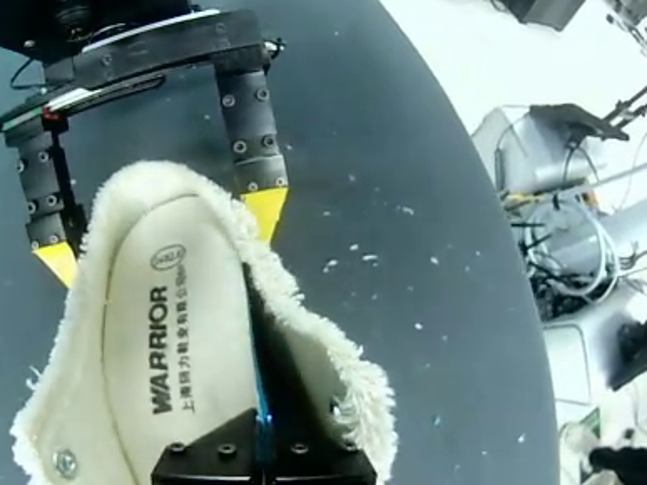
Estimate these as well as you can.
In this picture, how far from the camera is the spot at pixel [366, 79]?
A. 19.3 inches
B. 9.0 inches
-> B
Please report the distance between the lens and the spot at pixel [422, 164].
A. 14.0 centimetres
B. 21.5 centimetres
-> B
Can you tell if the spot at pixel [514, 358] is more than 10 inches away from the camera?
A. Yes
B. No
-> B
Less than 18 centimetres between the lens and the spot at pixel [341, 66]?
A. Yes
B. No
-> B
